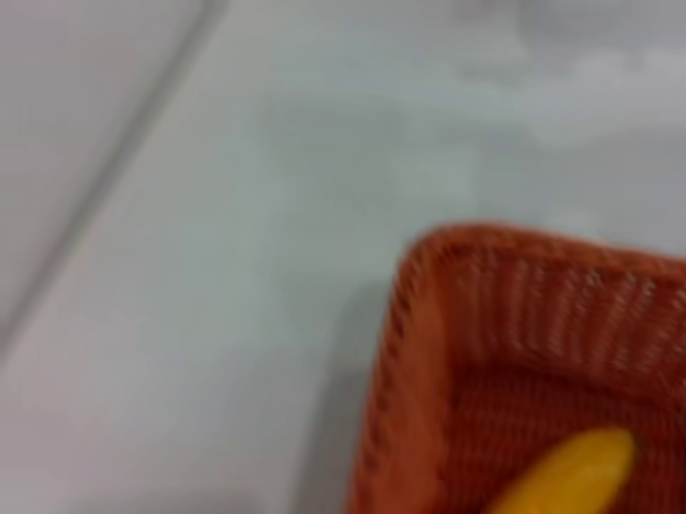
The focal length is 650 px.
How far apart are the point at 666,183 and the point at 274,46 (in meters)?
0.316

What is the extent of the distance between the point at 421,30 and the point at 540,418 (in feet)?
1.084

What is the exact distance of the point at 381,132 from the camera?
0.488m

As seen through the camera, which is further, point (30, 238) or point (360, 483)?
point (30, 238)

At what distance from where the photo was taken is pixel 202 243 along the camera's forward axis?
446 millimetres

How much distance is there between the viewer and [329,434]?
376mm

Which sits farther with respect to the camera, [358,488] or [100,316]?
[100,316]

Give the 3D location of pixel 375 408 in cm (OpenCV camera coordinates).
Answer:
(1.7, 6.5, 28.4)

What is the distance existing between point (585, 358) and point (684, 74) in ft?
0.909

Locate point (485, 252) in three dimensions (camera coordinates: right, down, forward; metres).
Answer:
(0.075, -0.004, 0.327)

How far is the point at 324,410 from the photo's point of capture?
38.3 cm

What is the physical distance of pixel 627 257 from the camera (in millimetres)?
314

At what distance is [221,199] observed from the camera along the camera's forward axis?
464 mm

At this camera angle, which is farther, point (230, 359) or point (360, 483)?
point (230, 359)

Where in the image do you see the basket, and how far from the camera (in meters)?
[412,352], 0.310 meters

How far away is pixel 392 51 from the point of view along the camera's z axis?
530 mm

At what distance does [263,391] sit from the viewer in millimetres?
391

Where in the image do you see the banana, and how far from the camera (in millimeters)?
(567, 475), 334 millimeters

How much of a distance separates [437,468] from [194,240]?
8.58 inches
